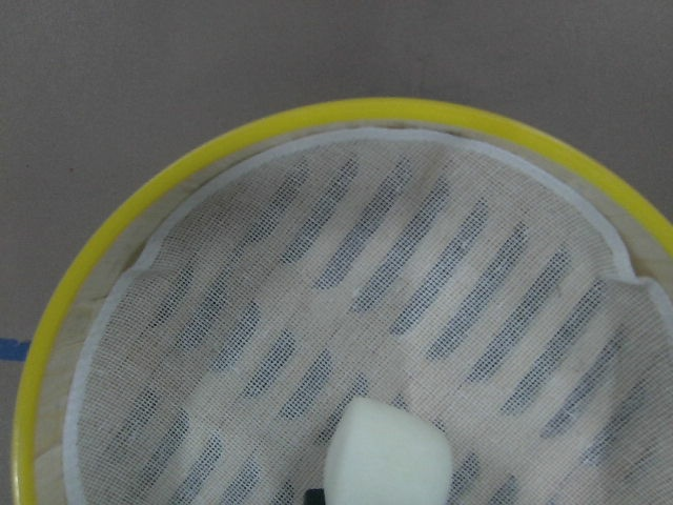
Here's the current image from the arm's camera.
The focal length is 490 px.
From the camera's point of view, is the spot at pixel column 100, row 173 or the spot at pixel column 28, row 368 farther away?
The spot at pixel column 100, row 173
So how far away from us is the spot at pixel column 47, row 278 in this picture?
21.3 centimetres
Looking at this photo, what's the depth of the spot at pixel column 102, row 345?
17.1 centimetres
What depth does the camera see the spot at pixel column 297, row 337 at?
17.8 centimetres
